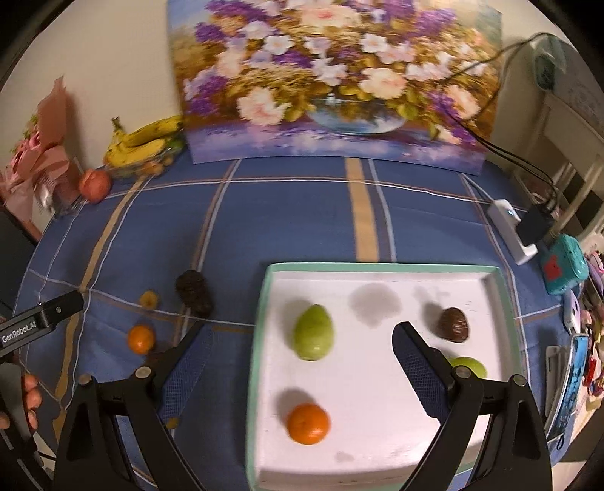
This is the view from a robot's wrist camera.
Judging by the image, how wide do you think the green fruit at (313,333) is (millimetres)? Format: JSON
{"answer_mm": 35}
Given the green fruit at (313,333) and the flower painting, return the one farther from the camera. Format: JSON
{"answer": "flower painting"}
